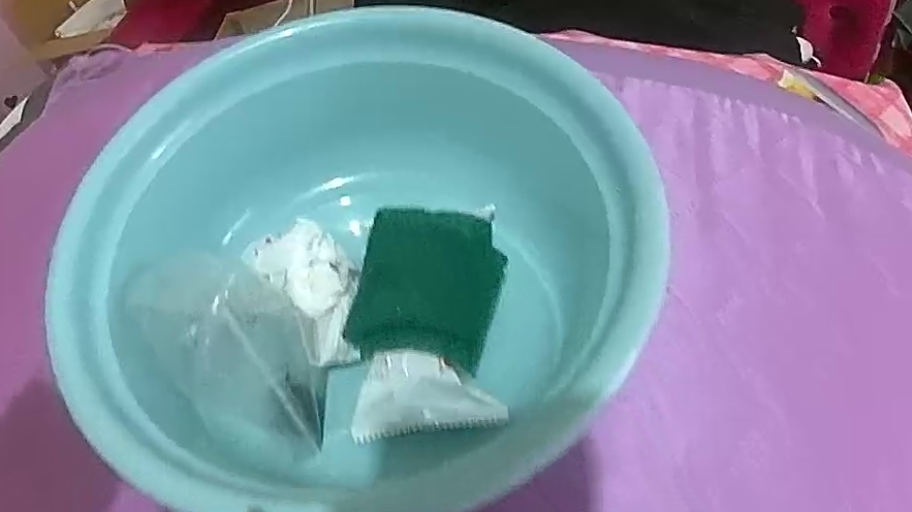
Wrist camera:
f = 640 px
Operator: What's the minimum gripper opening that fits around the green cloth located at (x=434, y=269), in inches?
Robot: 2.5
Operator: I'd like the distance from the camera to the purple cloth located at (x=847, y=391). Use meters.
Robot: 0.266
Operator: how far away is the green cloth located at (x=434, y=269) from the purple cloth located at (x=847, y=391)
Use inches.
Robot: 8.8
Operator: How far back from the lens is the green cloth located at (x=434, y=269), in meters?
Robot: 0.284
